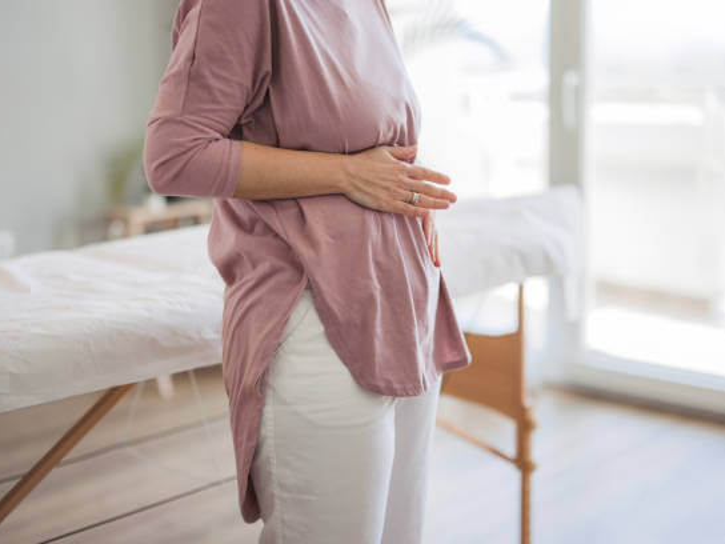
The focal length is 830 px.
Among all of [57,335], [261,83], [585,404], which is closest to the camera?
[261,83]

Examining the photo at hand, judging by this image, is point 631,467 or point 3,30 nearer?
point 631,467

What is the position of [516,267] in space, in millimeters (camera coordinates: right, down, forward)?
(321, -10, 1728)

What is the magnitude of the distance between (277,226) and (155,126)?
0.17 meters

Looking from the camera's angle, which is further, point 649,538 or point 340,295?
point 649,538

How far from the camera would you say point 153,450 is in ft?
7.60

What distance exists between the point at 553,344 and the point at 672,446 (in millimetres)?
531

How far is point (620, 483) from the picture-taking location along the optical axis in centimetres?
207

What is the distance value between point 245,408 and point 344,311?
0.16 meters

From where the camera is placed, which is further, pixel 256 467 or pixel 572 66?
pixel 572 66

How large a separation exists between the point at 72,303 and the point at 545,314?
1731mm

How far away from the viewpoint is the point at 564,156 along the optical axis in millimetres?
2525

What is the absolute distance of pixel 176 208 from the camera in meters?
2.98

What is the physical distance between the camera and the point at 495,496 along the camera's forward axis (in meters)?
2.03

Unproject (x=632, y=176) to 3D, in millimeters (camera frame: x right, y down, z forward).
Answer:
(840, -297, 2582)

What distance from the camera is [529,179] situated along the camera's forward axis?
2.76 m

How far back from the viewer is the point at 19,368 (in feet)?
3.71

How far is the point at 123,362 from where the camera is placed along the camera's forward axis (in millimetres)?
1233

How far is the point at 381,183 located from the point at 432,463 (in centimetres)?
141

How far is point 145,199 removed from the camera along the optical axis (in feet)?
9.85

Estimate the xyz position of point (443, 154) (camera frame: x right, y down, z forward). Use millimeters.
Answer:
(266, -390, 2734)

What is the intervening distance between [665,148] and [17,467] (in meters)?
2.08

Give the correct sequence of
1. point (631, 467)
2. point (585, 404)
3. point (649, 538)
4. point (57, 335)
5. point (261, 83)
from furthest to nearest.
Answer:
1. point (585, 404)
2. point (631, 467)
3. point (649, 538)
4. point (57, 335)
5. point (261, 83)
